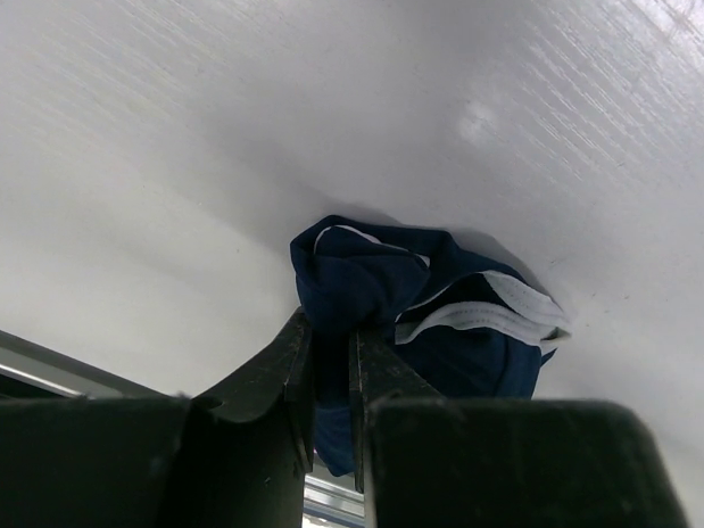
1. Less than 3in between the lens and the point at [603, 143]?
no
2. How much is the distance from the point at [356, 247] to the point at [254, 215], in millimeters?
34mm
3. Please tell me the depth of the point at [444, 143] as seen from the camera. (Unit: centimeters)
11cm
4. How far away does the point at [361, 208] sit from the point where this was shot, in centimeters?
13cm
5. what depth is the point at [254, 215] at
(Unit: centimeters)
14cm
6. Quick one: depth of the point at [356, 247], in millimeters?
134mm
